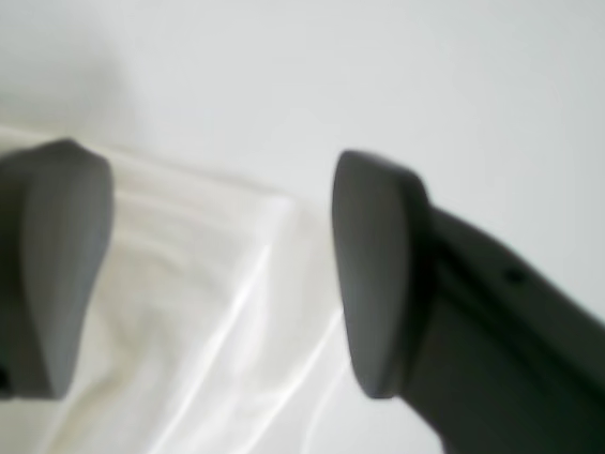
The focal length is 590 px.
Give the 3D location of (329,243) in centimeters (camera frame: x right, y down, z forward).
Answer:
(0.8, 0.6, 21.3)

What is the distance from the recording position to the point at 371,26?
21.6cm

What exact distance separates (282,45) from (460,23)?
2.90 inches

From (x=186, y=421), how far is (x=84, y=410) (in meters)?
0.04

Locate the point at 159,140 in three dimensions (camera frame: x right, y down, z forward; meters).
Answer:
(-0.047, -0.028, 0.186)

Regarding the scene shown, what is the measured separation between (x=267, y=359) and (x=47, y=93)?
114 mm

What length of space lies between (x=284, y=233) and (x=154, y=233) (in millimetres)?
46

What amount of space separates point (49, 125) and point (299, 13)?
0.09m

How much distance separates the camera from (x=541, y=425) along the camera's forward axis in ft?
0.23

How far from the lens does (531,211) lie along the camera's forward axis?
0.832 feet

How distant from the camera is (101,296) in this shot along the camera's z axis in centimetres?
17.9

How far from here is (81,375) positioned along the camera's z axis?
0.18 m

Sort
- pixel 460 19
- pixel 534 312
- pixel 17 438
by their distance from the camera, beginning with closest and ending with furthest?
pixel 534 312 → pixel 17 438 → pixel 460 19

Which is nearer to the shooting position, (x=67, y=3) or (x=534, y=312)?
(x=534, y=312)

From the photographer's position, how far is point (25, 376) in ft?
0.27

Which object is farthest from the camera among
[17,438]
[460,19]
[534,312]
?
[460,19]

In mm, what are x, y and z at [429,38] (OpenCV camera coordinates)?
(46, -70, 227)

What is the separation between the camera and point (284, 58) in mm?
203

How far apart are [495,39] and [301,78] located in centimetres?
8.3

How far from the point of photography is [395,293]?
8.8 cm

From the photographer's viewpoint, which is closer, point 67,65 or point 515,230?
point 67,65

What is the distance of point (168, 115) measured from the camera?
0.612ft

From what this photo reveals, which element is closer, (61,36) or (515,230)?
(61,36)
